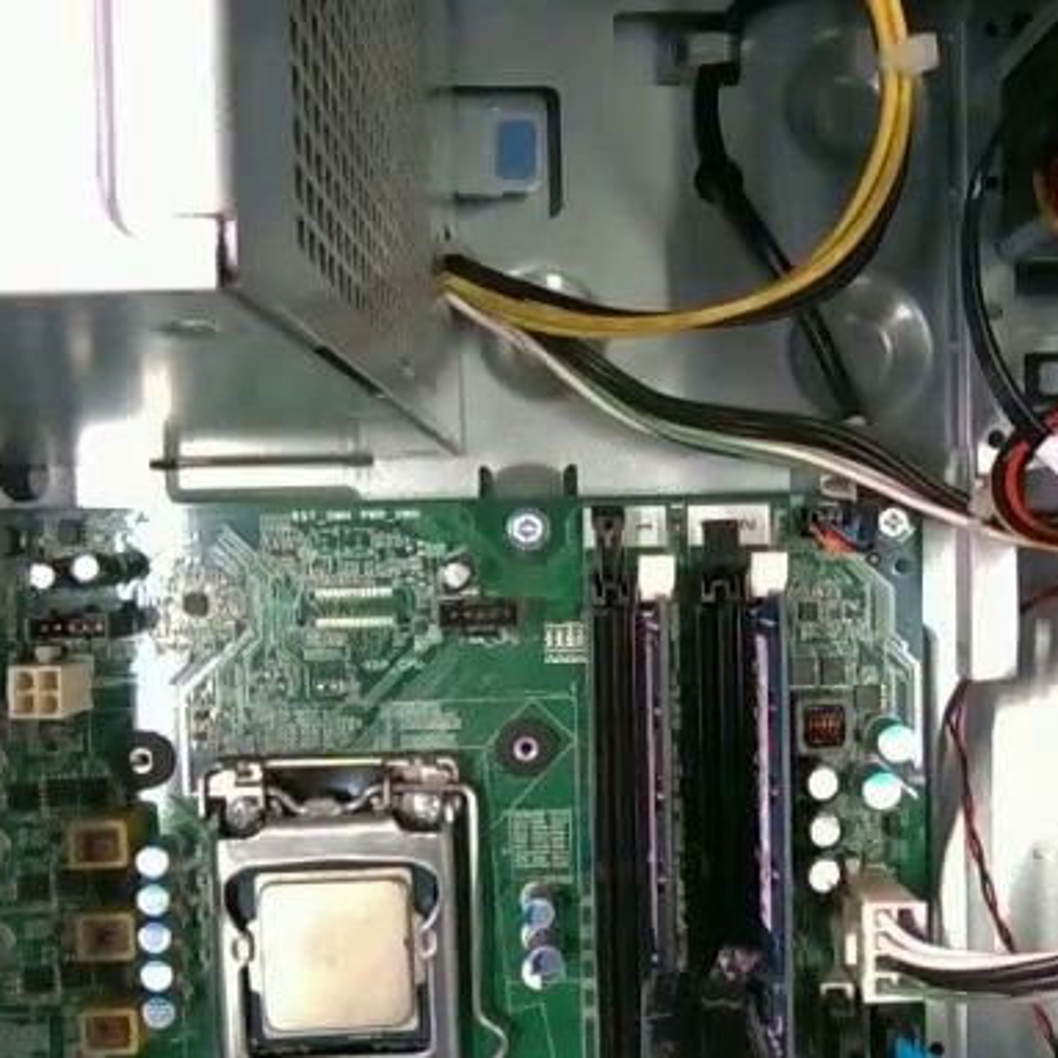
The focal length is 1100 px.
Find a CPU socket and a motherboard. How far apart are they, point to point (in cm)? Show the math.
CPU socket: pixel (338, 962), depth ≈ 21.2 cm
Motherboard: pixel (203, 835), depth ≈ 21.3 cm
Gap across the image ≈ 3.6 cm
Depth gap = 21.3 − 21.2 = 0.1 cm
Total distance = √(gap across the image² + depth gap²) = √(3.6² + 0.1²) = 3.6 cm
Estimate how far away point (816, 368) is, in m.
0.228
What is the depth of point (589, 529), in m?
0.217
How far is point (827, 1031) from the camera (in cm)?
21.8
